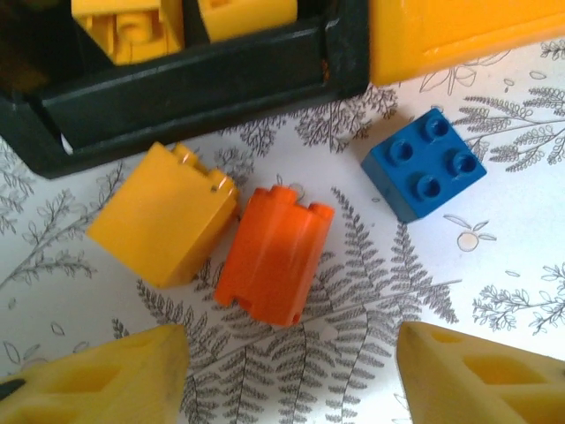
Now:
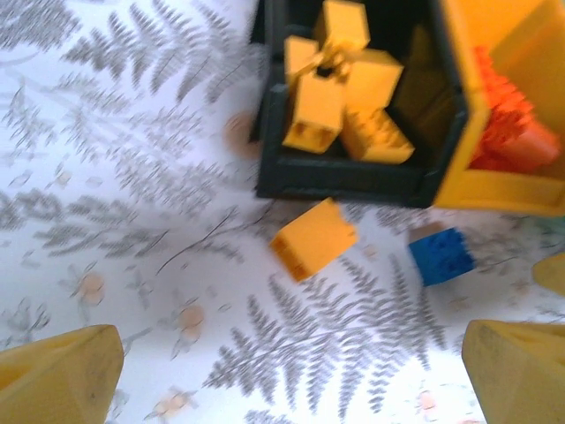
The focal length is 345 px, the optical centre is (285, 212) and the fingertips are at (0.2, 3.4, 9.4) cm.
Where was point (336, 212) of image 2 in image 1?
[182, 158]
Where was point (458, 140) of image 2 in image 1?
out of view
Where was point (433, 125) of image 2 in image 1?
out of view
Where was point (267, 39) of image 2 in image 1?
out of view
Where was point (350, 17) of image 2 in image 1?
out of view
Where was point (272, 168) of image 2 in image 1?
[22, 124]
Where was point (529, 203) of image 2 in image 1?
out of view
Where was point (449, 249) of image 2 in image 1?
[423, 155]
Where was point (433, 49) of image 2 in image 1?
out of view
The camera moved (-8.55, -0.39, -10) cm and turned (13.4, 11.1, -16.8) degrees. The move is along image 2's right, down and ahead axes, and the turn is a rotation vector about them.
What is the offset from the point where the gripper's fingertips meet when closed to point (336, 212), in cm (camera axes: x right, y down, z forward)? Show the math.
Same point in image 1: (182, 158)
Lens distortion: small
Without the rotation = (182, 158) rotated by (-13.4, -11.1, 16.8) degrees = (117, 198)
Disparity in x = 117 - 336 = -219 px
Pixels from centre = 117 - 285 = -168 px
Depth = (focal length * move right - pixels from centre * move ahead) / disparity = (345 * (-8.55) - (-168) * (-10)) / (-219) = (-2949.75 - 1680) / (-219) = -4629.75 / (-219) = 21.1 cm
Right of the camera = (x - centre x) * depth / focal length = (336 - 285) * 21.1 / 345 = 3.1 cm
Down from the camera = (y - centre y) * depth / focal length = (212 - 212) * 21.1 / 345 = 0.0 cm
Offset = (right, down, depth) - fingertips = (3.1, 0.0, 21.1) - (0.2, 3.4, 9.4) = (2.9, -3.4, 11.7) cm
If I closed now, would that point be between the fingertips? no
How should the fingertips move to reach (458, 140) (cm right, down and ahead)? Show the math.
Same point in image 1: out of view, so can't triangulate
Estimated depth ~ 20.6 cm
Right of the camera = (x - centre x) * depth / focal length = (458 - 285) * 20.6 / 345 = 10.3 cm
Down from the camera = (y - centre y) * depth / focal length = (140 - 212) * 20.6 / 345 = -4.3 cm
Offset = (right, down, depth) - fingertips = (10.3, -4.3, 20.6) - (0.2, 3.4, 9.4) = (10.1, -7.7, 11.2) cm
If I closed now, would that point be between the fingertips? no
